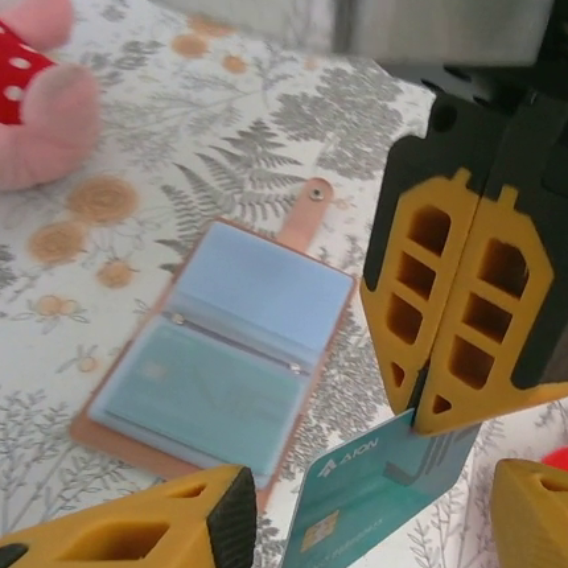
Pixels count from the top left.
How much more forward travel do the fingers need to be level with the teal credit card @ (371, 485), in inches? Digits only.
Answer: 1.1
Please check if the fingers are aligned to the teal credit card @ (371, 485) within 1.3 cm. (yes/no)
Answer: No.
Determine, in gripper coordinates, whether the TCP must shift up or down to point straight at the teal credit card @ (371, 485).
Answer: down
